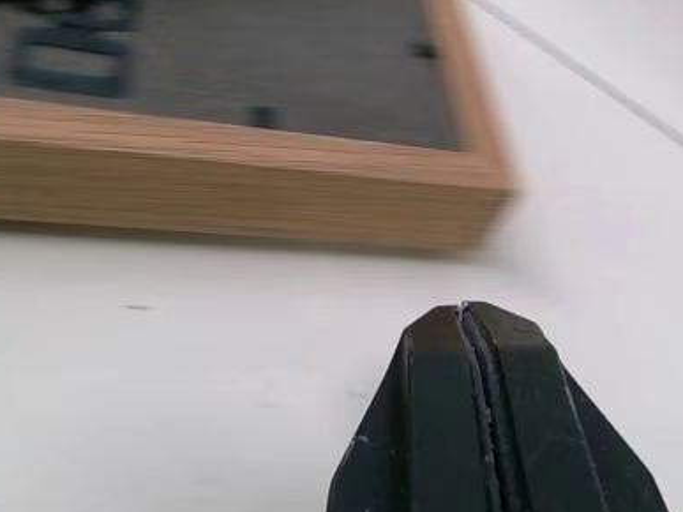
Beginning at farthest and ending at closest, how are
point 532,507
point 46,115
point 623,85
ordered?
point 623,85 > point 46,115 > point 532,507

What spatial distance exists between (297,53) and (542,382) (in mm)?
95

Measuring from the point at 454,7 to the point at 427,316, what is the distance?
0.346 ft

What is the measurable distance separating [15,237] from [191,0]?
57mm

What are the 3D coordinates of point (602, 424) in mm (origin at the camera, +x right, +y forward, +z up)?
(27, 68, -17)

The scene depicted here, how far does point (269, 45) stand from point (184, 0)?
19 mm

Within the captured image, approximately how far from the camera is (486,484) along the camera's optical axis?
0.195 feet

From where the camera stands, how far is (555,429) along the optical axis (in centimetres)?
6.3

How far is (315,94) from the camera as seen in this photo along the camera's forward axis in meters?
0.14

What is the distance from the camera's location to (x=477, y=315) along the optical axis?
0.09 metres

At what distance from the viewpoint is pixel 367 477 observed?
0.210 feet

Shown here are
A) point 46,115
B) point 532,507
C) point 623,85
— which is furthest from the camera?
point 623,85

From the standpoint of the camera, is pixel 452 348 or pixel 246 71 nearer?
pixel 452 348

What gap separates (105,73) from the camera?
12.5 cm

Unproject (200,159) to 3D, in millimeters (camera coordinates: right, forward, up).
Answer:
(-23, 116, 16)

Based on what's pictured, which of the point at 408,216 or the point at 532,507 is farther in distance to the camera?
the point at 408,216

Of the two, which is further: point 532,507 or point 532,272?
point 532,272

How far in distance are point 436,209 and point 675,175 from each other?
9.9cm

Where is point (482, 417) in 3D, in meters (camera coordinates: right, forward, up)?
(0.014, 0.066, -0.016)

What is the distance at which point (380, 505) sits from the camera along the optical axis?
0.06 meters

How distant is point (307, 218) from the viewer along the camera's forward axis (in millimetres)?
129

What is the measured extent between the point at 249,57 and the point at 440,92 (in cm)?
4.0

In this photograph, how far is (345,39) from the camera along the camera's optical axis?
0.15 meters
